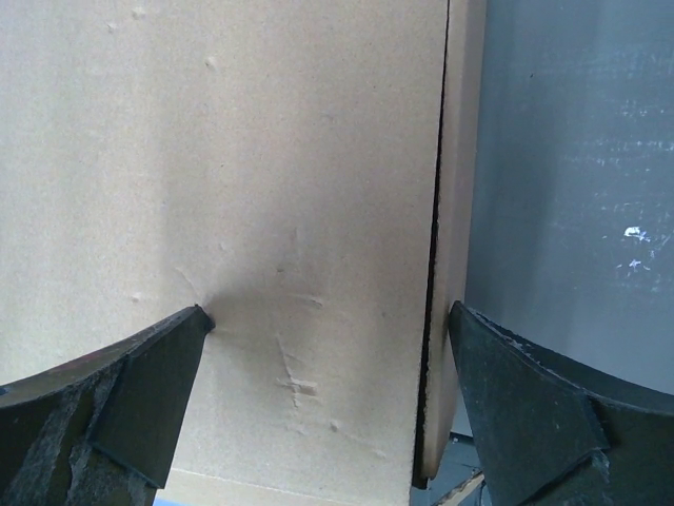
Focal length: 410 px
Less than 6 cm between the lens and point 411,168? Return a boolean.
Answer: false
Depth comparison between point 135,378 and point 419,284: which is farther?
Answer: point 419,284
Report the depth difference of point 479,237 with respect to point 461,353. Give it in centimetres.
Answer: 4.8
What is the distance between point 135,378 and point 461,353, measured point to point? Give it in centimetres.
Answer: 9.7
